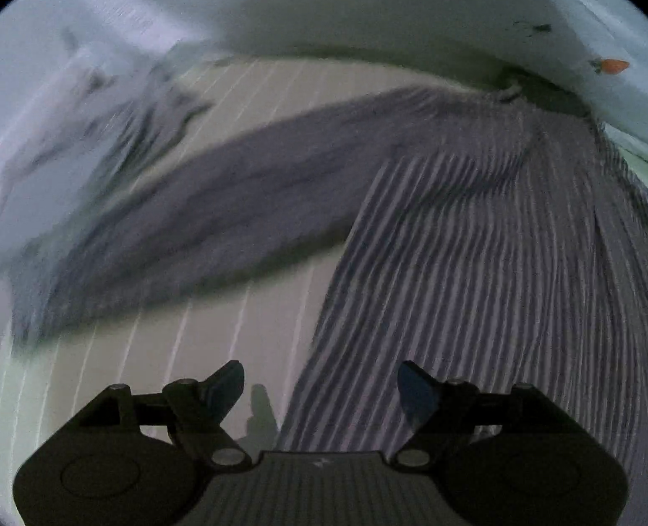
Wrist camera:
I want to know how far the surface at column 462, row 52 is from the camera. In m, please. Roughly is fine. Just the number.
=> 0.33
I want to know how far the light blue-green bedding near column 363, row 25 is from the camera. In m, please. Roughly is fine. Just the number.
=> 0.33
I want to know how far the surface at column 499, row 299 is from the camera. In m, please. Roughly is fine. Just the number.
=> 0.20
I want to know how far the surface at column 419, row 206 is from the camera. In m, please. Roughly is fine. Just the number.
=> 0.22
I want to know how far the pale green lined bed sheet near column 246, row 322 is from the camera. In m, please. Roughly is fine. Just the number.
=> 0.19
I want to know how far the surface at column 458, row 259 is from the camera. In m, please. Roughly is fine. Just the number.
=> 0.21
